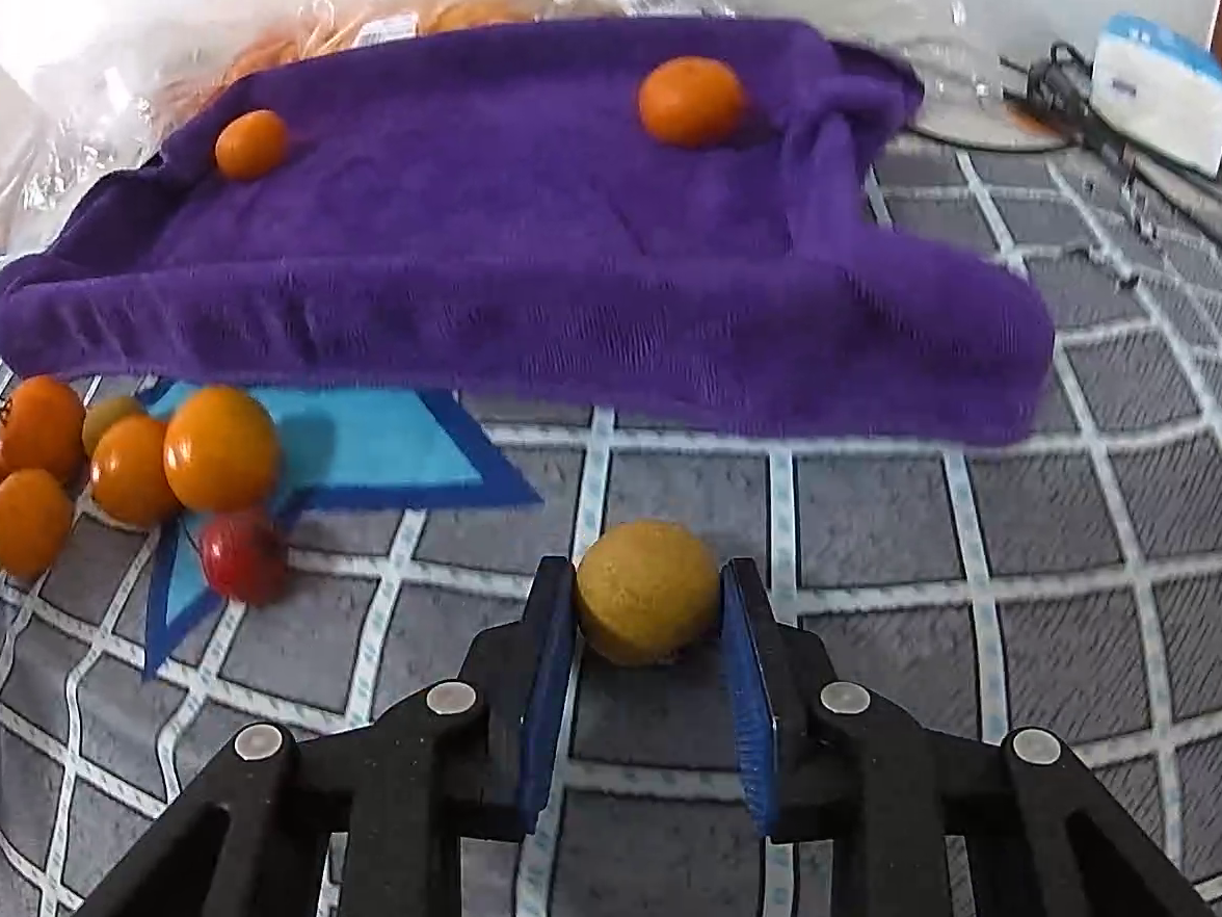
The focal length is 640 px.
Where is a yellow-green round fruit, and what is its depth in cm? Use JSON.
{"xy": [646, 590], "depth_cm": 10.8}
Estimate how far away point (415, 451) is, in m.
0.16
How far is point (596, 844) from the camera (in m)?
0.10
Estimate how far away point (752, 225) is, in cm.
19.6
